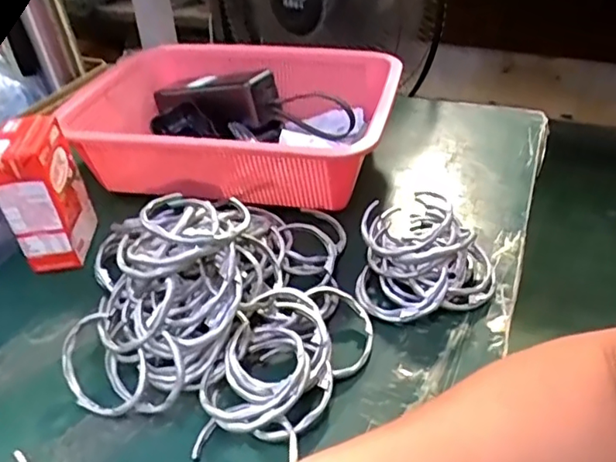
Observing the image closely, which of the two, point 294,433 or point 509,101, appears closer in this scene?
point 294,433

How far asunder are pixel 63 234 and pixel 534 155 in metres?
0.436

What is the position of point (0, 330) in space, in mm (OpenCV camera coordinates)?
(-225, 73, 437)

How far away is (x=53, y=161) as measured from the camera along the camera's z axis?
1.531 ft

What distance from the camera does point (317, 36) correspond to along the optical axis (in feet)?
2.610

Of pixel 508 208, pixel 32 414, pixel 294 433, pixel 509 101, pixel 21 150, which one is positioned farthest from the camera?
pixel 509 101

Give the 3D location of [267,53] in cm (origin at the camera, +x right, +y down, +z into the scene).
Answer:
(-4.3, -19.1, 62.7)

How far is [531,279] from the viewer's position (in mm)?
1458

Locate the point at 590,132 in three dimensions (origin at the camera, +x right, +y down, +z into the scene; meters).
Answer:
(0.987, -0.345, 1.962)

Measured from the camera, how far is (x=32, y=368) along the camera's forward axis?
0.405 m

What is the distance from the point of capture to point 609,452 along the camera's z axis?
0.852 ft

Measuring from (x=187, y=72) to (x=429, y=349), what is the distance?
0.421m

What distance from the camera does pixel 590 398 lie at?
0.895 ft

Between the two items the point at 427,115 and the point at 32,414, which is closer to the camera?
the point at 32,414

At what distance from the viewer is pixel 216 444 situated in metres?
0.343

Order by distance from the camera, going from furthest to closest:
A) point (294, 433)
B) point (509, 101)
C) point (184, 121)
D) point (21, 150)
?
point (509, 101), point (184, 121), point (21, 150), point (294, 433)

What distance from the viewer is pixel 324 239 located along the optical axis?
0.454 meters

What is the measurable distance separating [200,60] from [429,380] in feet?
1.444

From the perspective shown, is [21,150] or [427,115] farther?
[427,115]

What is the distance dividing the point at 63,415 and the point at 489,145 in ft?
1.496

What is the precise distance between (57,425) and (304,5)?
1.952 feet

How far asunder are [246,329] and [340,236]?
13.5cm

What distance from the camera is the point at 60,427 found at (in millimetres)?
362
